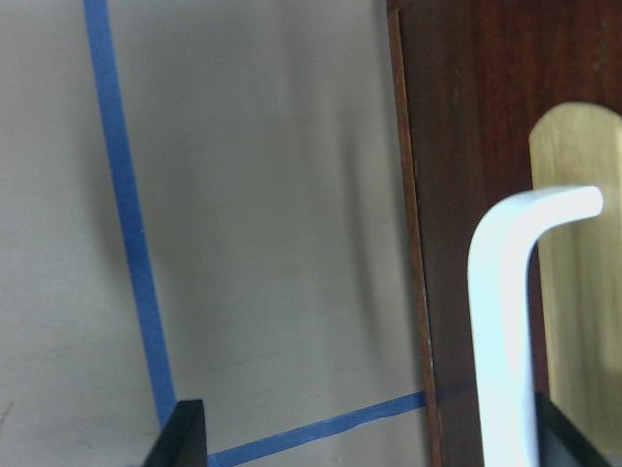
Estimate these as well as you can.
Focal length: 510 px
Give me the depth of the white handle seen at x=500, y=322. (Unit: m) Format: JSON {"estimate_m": 0.134}
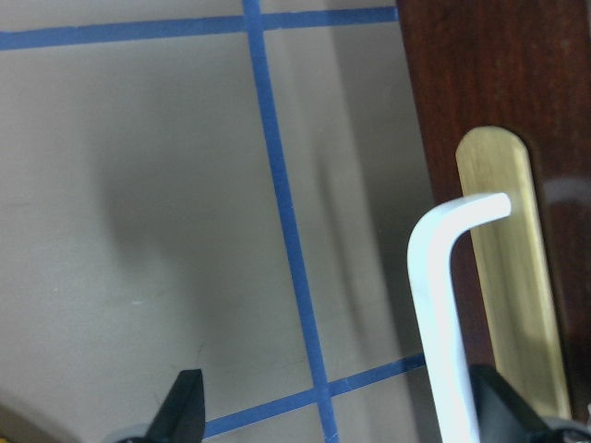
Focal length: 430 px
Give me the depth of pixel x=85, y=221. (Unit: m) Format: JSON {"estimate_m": 0.238}
